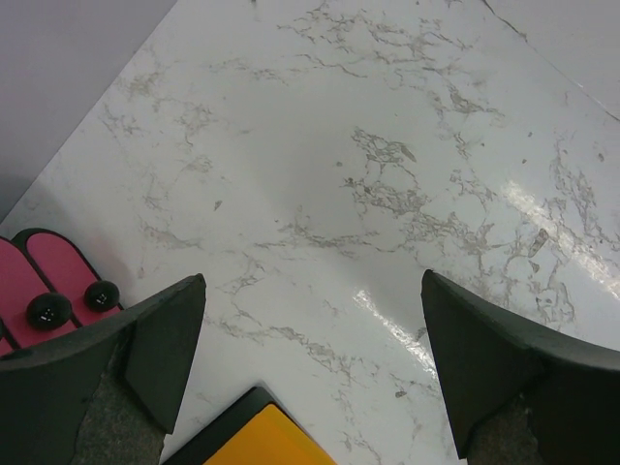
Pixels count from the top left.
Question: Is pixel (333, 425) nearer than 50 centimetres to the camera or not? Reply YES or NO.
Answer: YES

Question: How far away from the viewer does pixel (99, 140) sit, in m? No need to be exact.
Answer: 0.39 metres

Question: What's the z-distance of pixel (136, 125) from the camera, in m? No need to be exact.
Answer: 0.38 metres

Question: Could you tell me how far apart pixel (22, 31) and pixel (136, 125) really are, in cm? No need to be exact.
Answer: 11 centimetres

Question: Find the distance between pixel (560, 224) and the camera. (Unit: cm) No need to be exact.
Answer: 32 centimetres

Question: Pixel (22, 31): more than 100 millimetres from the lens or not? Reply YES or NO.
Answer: YES

